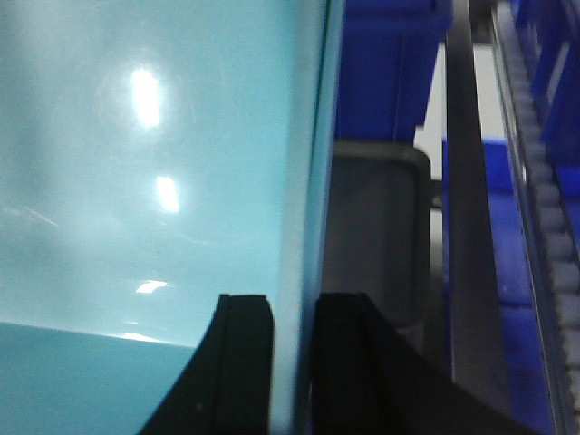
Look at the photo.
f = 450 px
Query: Which is nearer in depth, the surface at (485, 236) or the surface at (168, 177)?
Result: surface at (168, 177)
Query: Of the two, the surface at (302, 202) and the spot at (376, 236), which is closest to the camera?
Result: surface at (302, 202)
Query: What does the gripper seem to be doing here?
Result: Handling a shiny light blue object
Query: Does the gap between the lens and the surface at (541, 133) exceed 40 inches?
Result: No
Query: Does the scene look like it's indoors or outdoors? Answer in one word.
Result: Indoors
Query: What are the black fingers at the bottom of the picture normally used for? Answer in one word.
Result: Gripping
Query: What depth would a depth sensor at the camera report for the surface at (248, 138) in inches? Leave out the unit.
Result: 7.9
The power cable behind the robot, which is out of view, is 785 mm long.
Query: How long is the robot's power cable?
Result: 785 mm
